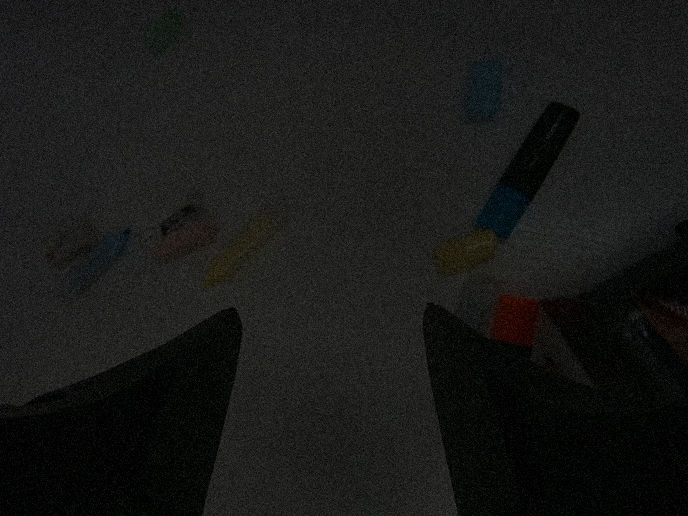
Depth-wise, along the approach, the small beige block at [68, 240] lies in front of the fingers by 20.7 centimetres.
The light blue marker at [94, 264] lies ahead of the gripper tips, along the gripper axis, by 18.2 centimetres.
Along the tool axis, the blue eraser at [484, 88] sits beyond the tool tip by 21.9 centimetres.
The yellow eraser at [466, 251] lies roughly 18.1 centimetres from the fingertips.
